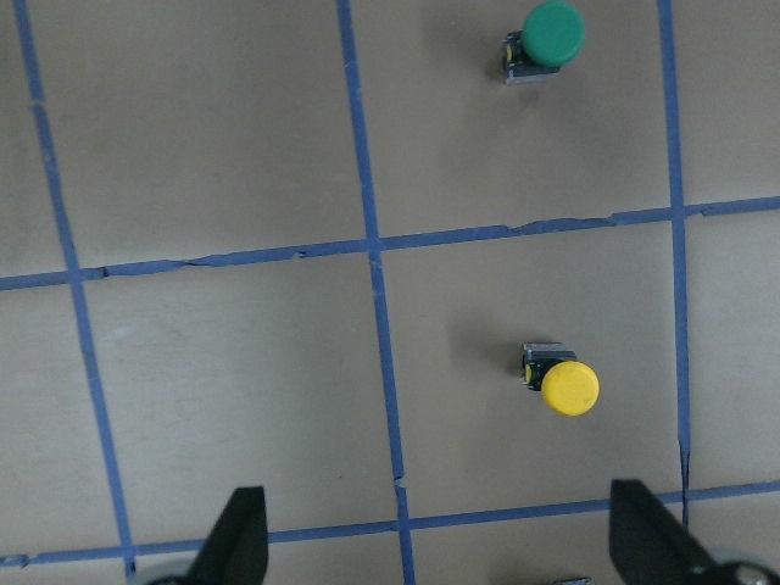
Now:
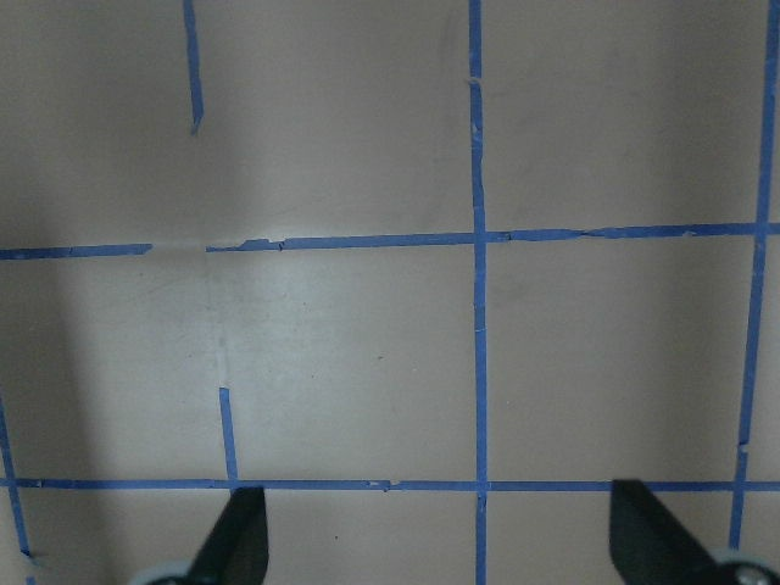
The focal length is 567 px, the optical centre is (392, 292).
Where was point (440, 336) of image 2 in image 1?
[51, 389]
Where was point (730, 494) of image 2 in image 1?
[396, 535]
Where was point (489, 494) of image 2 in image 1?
[136, 559]
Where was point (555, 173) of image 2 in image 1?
[143, 200]
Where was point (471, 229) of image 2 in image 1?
[63, 268]
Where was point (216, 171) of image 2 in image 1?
out of view
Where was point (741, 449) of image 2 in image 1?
[398, 483]
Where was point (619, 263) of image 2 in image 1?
[231, 293]
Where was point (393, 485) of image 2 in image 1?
[30, 559]
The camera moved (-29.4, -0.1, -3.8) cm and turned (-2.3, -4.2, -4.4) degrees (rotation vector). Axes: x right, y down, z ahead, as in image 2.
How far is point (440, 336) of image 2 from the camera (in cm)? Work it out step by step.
In image 1: (51, 389)
Lens distortion: small
Without the rotation = (51, 389) rotated by (2.3, 4.2, 4.4) degrees = (102, 339)
Parallax in x = 102 - 440 = -338 px
Pixels from centre = 102 - 392 = -290 px
Depth = (focal length * move right - pixels from centre * move ahead) / parallax = (567 * (-29.4) - (-290) * (-3.8)) / (-338) = (-16669.8 - 1102) / (-338) = -17771.8 / (-338) = 52.6 cm
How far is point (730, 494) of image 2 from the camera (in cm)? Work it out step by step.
In image 1: (396, 535)
Lens distortion: small
Without the rotation = (396, 535) rotated by (2.3, 4.2, 4.4) degrees = (420, 510)
Parallax in x = 420 - 730 = -310 px
Pixels from centre = 420 - 392 = 28 px
Depth = (focal length * move right - pixels from centre * move ahead) / parallax = (567 * (-29.4) - 28 * (-3.8)) / (-310) = (-16669.8 - (-106.4)) / (-310) = -16563.4 / (-310) = 53.4 cm
